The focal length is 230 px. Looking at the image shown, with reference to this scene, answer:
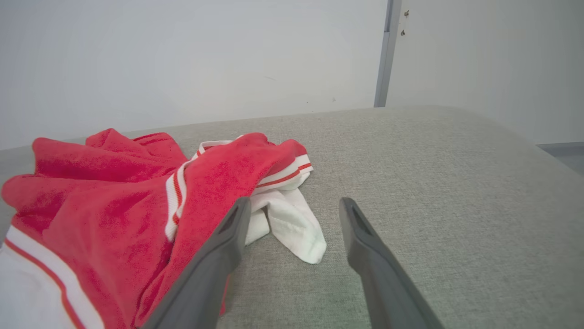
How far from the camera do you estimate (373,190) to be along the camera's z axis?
0.664 feet

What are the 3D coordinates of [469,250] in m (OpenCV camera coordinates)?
(0.126, 0.061, 0.153)

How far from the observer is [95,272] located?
0.14 m

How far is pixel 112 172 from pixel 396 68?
592 mm

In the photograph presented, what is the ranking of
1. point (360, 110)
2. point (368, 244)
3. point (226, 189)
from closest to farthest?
point (368, 244) < point (226, 189) < point (360, 110)

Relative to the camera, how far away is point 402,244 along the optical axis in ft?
0.53

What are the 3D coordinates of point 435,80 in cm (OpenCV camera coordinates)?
(36.9, -21.2, 56.3)

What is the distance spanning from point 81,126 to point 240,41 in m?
0.46

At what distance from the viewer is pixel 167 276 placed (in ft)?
0.37

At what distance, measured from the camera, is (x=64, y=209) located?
0.474 ft

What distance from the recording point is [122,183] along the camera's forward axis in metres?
0.18

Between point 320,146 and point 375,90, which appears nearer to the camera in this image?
point 320,146

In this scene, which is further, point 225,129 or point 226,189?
point 225,129

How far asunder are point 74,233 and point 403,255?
0.22 m

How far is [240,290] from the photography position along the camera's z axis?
0.474ft

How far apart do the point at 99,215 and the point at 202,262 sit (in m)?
0.11

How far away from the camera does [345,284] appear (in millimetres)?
142

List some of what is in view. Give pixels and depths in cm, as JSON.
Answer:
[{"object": "plain pale wall", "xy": [182, 59], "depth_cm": 47.5}]
